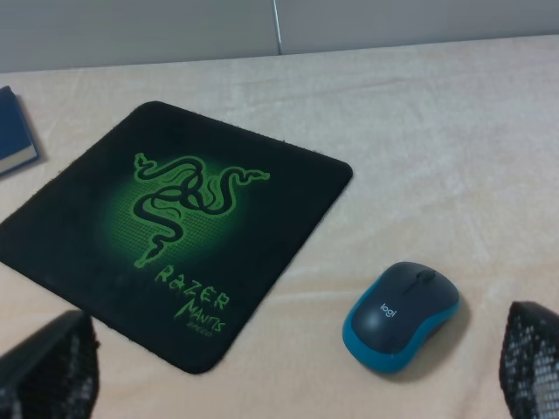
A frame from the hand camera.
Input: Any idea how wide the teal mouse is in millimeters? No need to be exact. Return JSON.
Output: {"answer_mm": 54}
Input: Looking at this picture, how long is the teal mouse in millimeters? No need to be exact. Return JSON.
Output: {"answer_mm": 89}
